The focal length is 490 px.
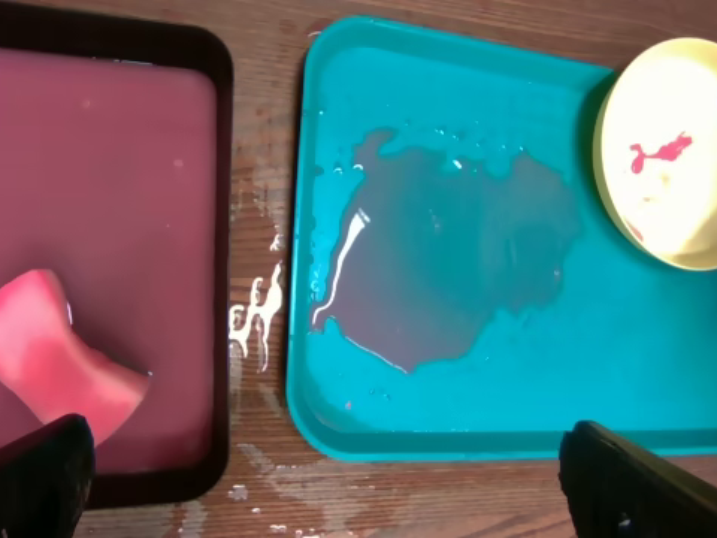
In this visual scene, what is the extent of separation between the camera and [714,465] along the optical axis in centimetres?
41.5

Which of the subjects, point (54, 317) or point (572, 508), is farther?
point (54, 317)

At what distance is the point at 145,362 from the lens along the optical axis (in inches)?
11.22

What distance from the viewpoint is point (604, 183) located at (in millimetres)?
385

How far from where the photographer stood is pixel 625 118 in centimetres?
40.2

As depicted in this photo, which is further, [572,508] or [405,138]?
[405,138]

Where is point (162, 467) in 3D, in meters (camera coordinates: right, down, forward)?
(-0.118, 0.118, 0.282)

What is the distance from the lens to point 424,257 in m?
0.351

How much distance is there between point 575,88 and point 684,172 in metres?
0.118

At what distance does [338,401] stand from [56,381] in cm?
16.7

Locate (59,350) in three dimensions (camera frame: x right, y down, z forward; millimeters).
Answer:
(-160, 43, 248)

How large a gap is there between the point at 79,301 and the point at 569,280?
34.7cm

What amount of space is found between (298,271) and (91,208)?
5.19 inches

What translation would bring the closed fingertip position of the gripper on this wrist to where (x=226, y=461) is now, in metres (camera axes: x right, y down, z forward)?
(-0.068, 0.074, 0.174)

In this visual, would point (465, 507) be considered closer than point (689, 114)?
Yes

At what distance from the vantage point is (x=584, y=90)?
41.0cm

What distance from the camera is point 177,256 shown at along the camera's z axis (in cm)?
29.8

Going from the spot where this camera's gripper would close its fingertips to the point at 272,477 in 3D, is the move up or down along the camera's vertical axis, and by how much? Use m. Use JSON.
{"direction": "down", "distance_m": 0.099}

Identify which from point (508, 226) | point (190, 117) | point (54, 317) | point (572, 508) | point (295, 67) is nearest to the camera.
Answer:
point (572, 508)

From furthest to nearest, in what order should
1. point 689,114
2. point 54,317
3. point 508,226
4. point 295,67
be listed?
1. point 689,114
2. point 508,226
3. point 295,67
4. point 54,317

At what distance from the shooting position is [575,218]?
1.296 ft

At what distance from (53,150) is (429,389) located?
0.287 meters

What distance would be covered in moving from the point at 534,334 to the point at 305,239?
18.7 centimetres

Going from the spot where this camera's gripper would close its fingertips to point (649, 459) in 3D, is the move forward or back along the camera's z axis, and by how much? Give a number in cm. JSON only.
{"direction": "back", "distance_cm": 1.7}

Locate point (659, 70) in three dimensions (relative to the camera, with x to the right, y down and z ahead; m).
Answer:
(0.245, -0.162, 0.408)

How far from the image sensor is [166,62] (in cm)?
30.3

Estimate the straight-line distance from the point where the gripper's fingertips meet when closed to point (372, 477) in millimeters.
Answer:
254
